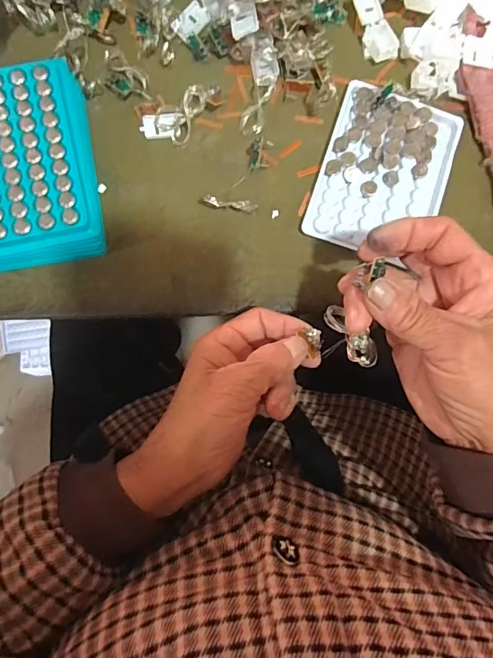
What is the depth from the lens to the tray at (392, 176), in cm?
34.3
